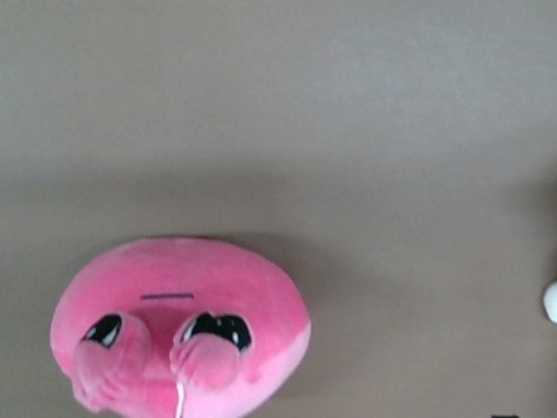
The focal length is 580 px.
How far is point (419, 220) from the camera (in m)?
0.519
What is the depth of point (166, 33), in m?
0.483
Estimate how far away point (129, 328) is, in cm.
35.2
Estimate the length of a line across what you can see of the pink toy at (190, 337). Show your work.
Physical size ~ 17.7 cm
Edges: (63, 293), (290, 372)
Size in the image = sqrt((290 - 63)**2 + (372 - 293)**2) = 240 px
